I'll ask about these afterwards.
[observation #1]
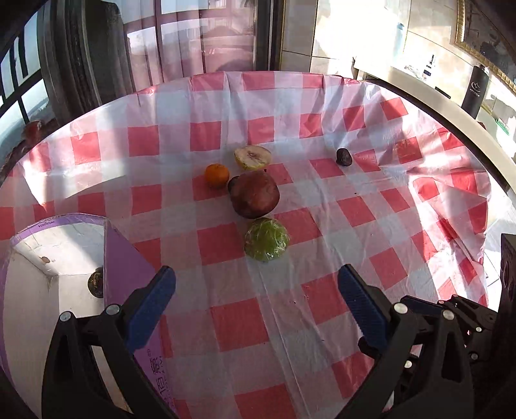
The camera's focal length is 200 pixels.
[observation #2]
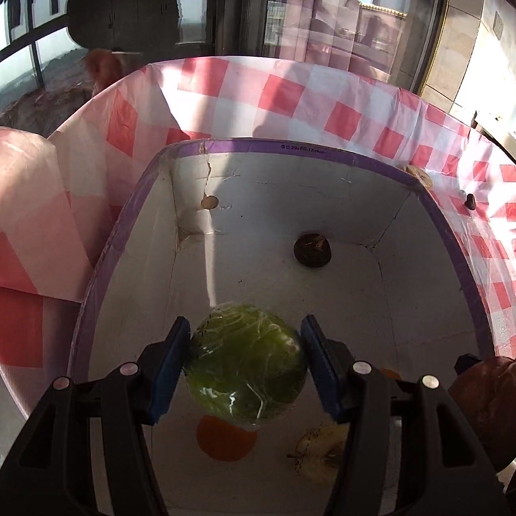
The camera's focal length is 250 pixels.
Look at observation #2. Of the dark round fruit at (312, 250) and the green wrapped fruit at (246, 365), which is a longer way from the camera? the dark round fruit
